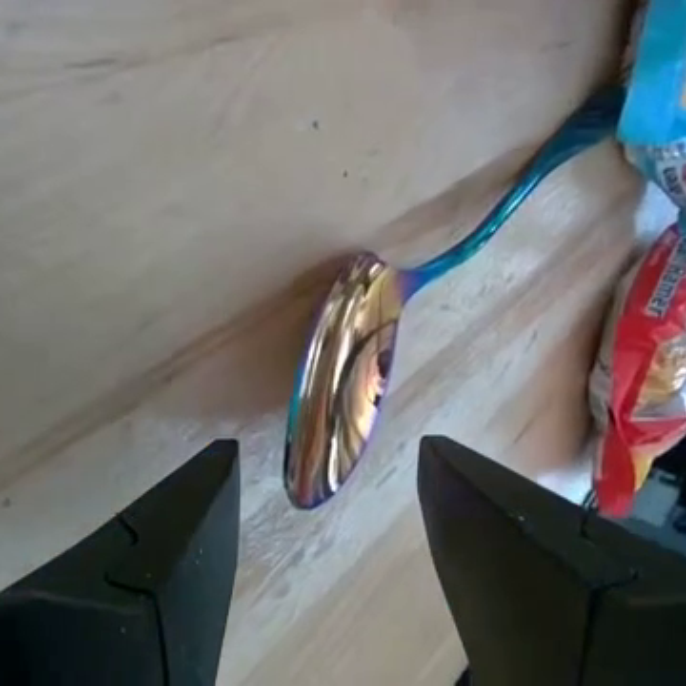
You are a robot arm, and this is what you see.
Tell me the sideways offset of the iridescent bowl at pixel column 334, row 404 relative to the end effector. (Unit: inches) Answer in a sentence. That's 0.1 inches to the right.
Self-check: in my camera frame, up or down to aim at the teal handle at pixel column 521, row 187? Answer in a sentence. The answer is up.
What's the horizontal offset of the teal handle at pixel column 521, row 187 from the tool tip in this view? (Unit: inches) Tell me briefly. 2.5 inches to the right or so.
How far in the gripper's pointing direction does the iridescent bowl at pixel column 334, row 404 lie beyond the fingertips? (Unit: inches) Tell me briefly. Roughly 0.6 inches ahead of the tips.
Looking down the gripper's axis, how far ahead of the tips is the teal handle at pixel column 521, row 187? (Unit: inches) Tell me briefly. Around 3.5 inches forward.
